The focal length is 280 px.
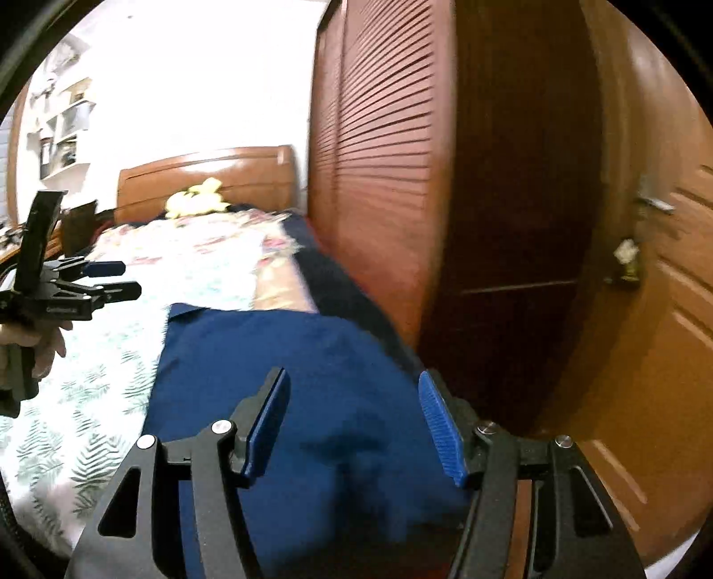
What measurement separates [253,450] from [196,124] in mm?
2174

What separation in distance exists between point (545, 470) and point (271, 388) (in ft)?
0.320

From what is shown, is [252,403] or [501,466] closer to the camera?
[501,466]

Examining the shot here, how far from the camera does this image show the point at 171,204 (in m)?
1.466

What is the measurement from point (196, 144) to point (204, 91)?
0.423 meters

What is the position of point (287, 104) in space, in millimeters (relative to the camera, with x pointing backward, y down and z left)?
(-1557, -1404, 505)

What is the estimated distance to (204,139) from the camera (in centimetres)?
148.4

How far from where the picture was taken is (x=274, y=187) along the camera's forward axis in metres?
1.754

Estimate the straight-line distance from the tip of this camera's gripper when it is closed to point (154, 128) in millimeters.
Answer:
2268

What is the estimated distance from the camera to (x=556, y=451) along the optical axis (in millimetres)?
57

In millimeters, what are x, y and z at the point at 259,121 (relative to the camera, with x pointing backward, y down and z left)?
(-1562, -1270, 695)

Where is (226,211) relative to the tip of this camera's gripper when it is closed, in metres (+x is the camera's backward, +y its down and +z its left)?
(-1.464, -0.626, 0.859)

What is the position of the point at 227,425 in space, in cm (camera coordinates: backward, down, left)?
(-7.1, 3.7, 3.9)

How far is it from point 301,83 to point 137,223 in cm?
153.9

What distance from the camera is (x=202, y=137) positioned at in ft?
4.833

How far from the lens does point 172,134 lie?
4.500 ft

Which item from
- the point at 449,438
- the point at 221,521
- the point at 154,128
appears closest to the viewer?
the point at 221,521

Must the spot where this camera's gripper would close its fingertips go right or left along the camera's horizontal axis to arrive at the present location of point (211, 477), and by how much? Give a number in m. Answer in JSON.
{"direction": "left", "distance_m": 0.037}

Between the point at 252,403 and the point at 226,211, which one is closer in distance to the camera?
the point at 252,403

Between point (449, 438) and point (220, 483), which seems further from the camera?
point (449, 438)

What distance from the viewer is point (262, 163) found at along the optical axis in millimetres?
1681

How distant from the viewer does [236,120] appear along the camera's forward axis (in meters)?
1.503

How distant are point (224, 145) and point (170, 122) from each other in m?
0.505

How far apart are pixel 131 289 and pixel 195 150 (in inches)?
76.67

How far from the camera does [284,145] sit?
168.9cm

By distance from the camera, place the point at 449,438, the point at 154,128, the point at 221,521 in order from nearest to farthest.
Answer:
the point at 221,521 → the point at 449,438 → the point at 154,128

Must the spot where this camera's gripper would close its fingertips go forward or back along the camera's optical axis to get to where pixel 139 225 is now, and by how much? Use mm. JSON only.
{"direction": "forward", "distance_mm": 1300}
